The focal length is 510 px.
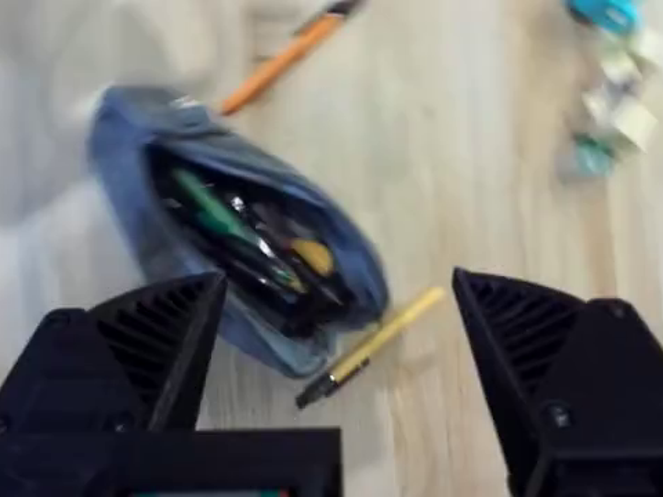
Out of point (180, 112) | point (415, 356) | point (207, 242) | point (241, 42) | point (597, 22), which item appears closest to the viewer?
point (180, 112)

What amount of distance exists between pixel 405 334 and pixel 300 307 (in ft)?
0.337

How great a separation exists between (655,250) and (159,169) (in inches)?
17.35

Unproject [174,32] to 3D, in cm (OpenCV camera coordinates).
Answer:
(-11.4, -15.7, 36.4)

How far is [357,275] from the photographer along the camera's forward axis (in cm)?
34.3

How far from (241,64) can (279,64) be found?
2.9 cm

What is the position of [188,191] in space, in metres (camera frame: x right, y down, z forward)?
(-0.093, -0.038, 0.330)

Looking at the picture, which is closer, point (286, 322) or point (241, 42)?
point (286, 322)

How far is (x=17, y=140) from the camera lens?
340 mm

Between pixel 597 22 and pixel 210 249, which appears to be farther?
pixel 597 22

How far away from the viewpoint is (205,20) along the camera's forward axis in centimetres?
37.0

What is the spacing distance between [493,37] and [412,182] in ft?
0.486

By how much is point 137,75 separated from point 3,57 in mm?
85

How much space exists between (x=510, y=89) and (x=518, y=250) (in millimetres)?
140

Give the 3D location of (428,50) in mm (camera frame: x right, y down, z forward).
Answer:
(80, -164, 414)

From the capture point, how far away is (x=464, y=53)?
423 millimetres

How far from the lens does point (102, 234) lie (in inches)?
13.90

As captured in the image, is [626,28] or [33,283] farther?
[626,28]

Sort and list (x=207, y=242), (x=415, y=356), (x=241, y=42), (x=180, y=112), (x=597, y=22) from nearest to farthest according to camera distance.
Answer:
(x=180, y=112) → (x=207, y=242) → (x=241, y=42) → (x=415, y=356) → (x=597, y=22)

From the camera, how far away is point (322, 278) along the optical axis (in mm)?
359

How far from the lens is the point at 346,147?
0.396 meters

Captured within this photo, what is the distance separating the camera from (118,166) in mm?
299

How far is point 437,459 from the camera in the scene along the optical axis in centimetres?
41.1
